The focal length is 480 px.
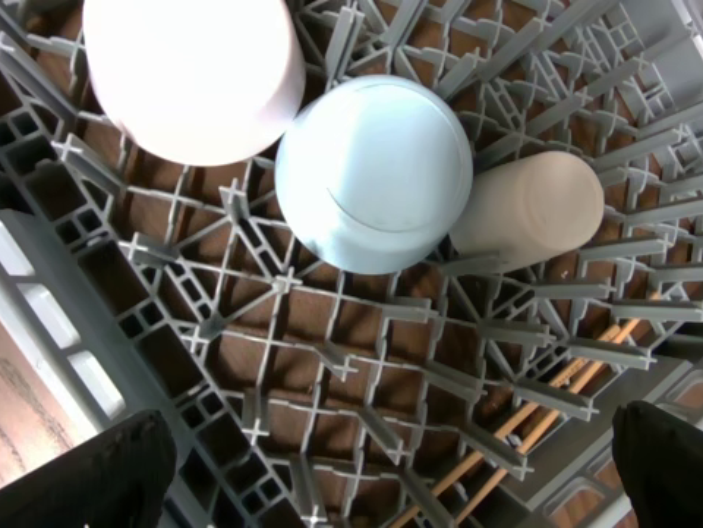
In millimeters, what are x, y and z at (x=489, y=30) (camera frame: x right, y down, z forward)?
(108, -183, 363)

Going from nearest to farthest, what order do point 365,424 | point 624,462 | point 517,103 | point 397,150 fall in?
1. point 624,462
2. point 397,150
3. point 365,424
4. point 517,103

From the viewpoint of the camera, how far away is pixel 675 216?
345 millimetres

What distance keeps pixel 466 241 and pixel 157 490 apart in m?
0.256

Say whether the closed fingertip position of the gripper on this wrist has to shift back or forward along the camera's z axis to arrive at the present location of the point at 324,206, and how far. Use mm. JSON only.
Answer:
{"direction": "forward", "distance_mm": 153}

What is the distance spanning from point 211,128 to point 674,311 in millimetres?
346

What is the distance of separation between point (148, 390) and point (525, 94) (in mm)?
335

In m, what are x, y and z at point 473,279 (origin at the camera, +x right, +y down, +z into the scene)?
(0.091, 0.011, 0.346)

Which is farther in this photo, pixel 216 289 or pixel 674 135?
pixel 674 135

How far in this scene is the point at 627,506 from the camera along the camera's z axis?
79 millimetres

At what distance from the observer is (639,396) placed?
33.3 centimetres

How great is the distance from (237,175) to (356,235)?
0.115 metres

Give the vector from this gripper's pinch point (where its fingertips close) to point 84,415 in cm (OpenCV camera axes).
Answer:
(-12.5, 3.4, 12.4)

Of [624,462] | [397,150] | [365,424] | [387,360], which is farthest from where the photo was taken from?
[387,360]

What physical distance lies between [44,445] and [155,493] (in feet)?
0.859

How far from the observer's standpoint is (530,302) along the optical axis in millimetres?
351

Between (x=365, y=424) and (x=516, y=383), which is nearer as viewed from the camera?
(x=365, y=424)

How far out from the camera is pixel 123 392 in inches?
10.10

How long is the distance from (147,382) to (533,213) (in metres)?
0.248

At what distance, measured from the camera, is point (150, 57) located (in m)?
0.239

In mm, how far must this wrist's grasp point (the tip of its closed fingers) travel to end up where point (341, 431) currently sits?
245

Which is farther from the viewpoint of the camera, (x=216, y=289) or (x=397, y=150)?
(x=216, y=289)

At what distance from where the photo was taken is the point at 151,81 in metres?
0.241

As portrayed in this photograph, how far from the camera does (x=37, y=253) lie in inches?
10.31

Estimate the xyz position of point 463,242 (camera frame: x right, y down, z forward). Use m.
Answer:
(0.076, -0.014, 0.319)

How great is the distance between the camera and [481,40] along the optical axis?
1.216 feet

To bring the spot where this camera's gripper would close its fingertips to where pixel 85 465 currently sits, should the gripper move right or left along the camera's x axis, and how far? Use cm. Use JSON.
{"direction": "left", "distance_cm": 4.5}
